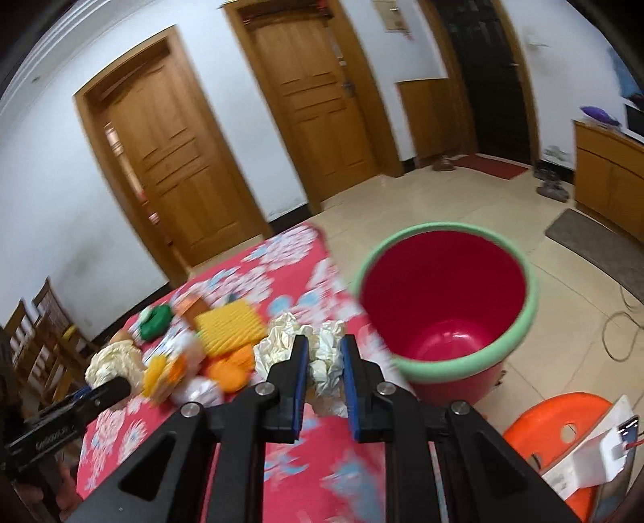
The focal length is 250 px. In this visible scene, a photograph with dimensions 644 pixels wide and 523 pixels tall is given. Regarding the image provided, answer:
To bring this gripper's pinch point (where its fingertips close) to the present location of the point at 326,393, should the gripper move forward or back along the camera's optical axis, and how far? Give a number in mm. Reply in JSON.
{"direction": "back", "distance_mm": 19}

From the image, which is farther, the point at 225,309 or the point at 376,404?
the point at 225,309

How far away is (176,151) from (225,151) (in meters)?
0.505

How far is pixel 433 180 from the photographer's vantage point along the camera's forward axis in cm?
180.8

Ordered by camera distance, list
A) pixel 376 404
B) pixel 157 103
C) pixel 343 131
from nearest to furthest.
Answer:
pixel 376 404 < pixel 157 103 < pixel 343 131

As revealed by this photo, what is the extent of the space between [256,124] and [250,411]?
1901mm

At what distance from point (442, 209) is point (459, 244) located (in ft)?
4.172

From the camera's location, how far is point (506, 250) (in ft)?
0.867

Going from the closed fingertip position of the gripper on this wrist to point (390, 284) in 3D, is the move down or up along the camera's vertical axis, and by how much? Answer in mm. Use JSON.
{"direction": "up", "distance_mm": 28}

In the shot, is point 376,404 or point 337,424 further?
point 337,424

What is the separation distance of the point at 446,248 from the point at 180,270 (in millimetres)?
2152

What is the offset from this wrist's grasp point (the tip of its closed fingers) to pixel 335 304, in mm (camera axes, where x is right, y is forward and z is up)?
(14, 161, 7)

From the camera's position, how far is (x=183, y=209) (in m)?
1.847

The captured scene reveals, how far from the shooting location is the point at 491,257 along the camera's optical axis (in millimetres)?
301

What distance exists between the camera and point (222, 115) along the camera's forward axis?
1.370 metres

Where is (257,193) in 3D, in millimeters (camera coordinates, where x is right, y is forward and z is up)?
(-498, 1765, 656)

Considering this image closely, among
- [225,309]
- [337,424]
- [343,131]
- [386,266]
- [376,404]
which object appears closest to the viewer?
[376,404]

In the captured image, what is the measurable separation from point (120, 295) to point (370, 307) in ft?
7.489

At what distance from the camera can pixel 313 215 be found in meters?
2.009

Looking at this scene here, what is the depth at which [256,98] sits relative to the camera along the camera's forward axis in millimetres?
1392

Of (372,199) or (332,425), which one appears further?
(372,199)

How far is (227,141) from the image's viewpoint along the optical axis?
4.867ft

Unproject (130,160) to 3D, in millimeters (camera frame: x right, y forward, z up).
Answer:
(-1655, 1461, 1025)

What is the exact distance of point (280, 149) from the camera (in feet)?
5.412

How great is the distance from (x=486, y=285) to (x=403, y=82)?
2.230m

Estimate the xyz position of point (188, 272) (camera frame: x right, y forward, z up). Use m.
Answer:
(-1.256, 2.087, 0.062)

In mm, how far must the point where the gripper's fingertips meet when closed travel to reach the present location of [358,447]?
98
